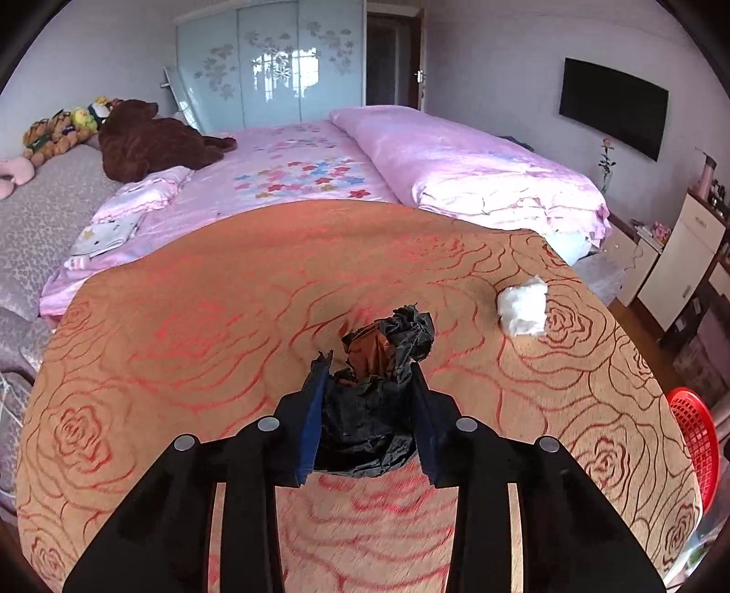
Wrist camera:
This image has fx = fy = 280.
Do you think pixel (x=412, y=204) or pixel (x=383, y=82) is closer to the camera?
=> pixel (x=412, y=204)
From the camera's viewpoint, is pixel (x=511, y=118) closer in than pixel (x=274, y=247)? Return a boolean.
=> false
what depth is pixel (x=429, y=265) at
Use mm.
=> 254 mm
does pixel (x=393, y=118) sit further than 2400 mm away from the lens
Return a boolean.
=> false
camera to pixel (x=357, y=291) distance pls
Use mm.
=> 224 mm
